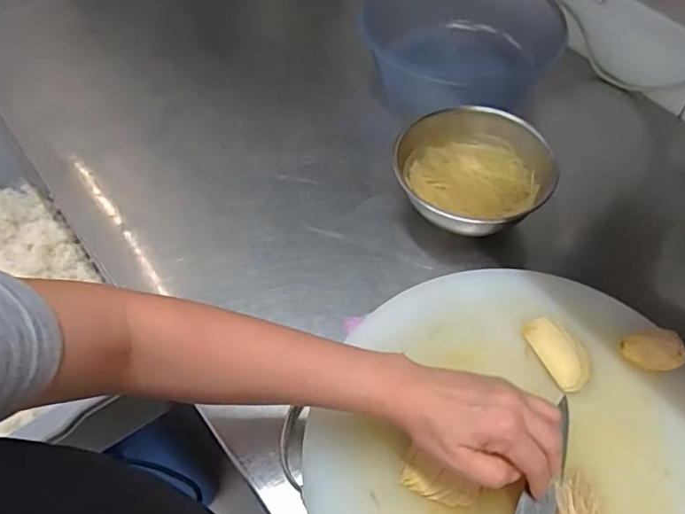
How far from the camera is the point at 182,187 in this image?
655 mm

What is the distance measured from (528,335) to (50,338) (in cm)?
37.5

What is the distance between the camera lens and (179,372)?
0.353 metres

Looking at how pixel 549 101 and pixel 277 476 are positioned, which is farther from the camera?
pixel 549 101

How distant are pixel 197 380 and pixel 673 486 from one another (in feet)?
1.251

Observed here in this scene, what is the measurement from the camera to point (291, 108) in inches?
29.47

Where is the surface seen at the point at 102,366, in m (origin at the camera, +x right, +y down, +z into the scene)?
(-0.144, 0.068, 0.338)

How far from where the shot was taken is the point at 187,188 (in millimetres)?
654

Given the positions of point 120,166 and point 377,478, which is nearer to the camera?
point 377,478

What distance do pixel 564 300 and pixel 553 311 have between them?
0.020 m

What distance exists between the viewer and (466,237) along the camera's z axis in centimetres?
58.3

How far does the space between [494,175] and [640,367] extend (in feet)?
0.835

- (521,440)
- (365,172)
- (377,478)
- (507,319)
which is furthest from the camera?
(365,172)

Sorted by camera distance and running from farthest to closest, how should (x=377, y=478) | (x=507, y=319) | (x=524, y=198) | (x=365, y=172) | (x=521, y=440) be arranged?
(x=365, y=172) > (x=524, y=198) > (x=507, y=319) > (x=377, y=478) > (x=521, y=440)

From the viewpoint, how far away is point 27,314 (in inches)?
11.06

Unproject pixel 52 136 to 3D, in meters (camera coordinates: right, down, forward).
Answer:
(-0.348, -0.142, 0.718)

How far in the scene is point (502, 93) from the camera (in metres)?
0.712

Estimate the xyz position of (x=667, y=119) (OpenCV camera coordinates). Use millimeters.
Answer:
(463, -195, 738)

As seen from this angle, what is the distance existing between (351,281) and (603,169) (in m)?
0.492

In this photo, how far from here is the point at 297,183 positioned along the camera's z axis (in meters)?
0.657

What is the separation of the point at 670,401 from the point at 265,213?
458 mm

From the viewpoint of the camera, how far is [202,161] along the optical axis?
68.1cm

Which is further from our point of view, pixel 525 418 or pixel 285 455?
pixel 285 455
